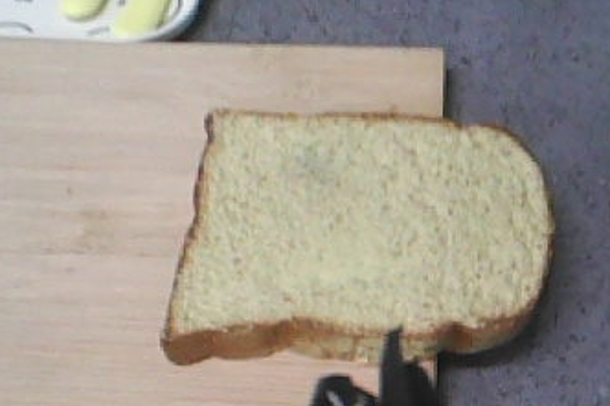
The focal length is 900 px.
Input: Planning a pinch grasp: is the bread narrower than the 0.08 m finger gap?
Output: No.
